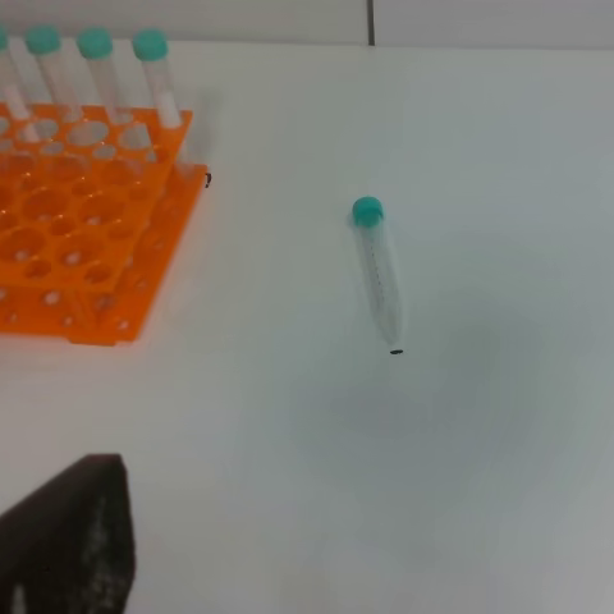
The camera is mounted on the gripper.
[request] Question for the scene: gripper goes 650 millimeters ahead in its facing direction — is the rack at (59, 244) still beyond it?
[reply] No
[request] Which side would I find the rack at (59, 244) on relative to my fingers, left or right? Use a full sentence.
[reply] Relative to the gripper, the rack at (59, 244) is on the left.
